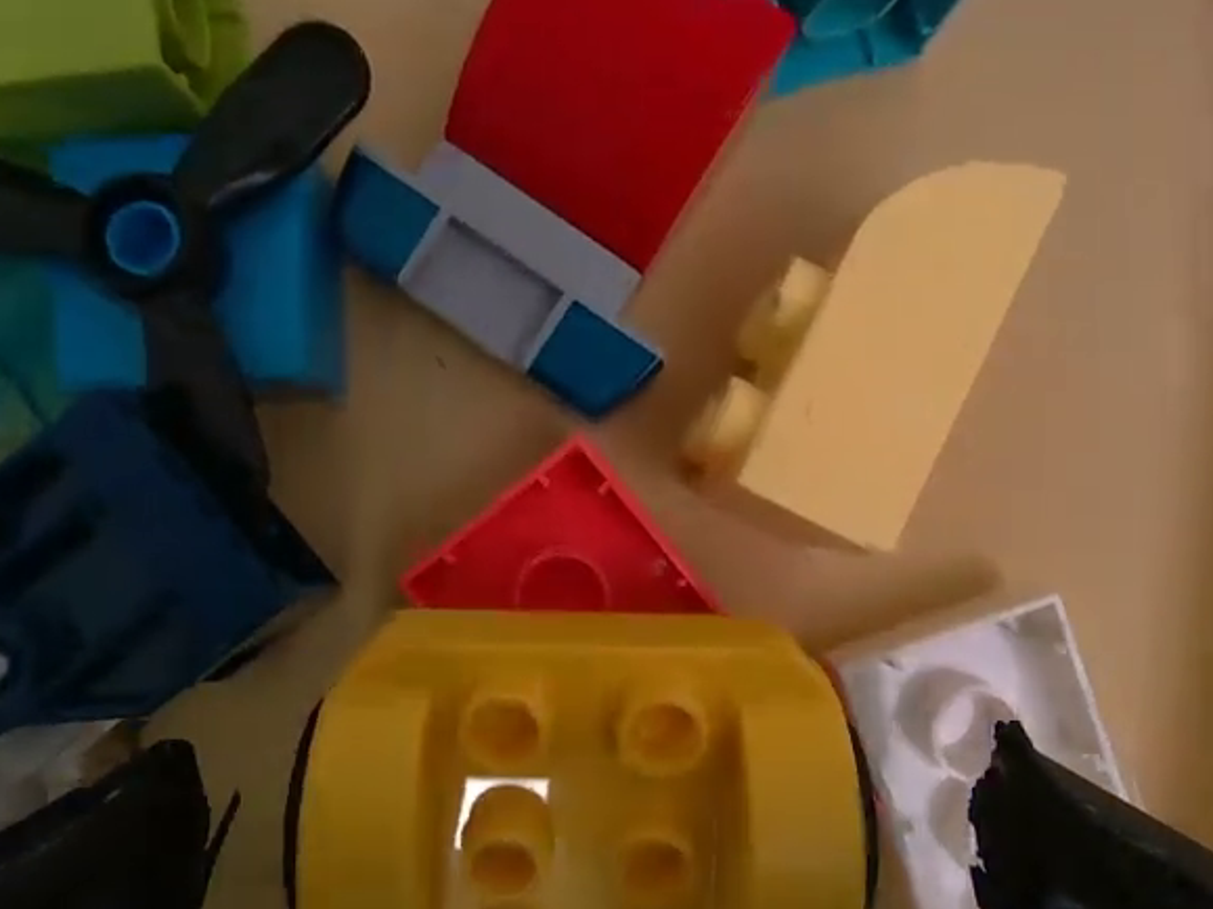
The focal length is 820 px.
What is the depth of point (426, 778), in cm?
8.4
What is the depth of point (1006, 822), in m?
0.088
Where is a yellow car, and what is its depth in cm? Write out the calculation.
Position in the image: (575, 685)
Opposite edges: (302, 799), (862, 799)
Apparent size = 862 − 302 = 560 px
Real size ≈ 5.6 cm
Distance from the camera = focal length × real size ÷ apparent size = 820 × 5.6 ÷ 560 = 8.2 cm
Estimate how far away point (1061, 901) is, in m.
0.081
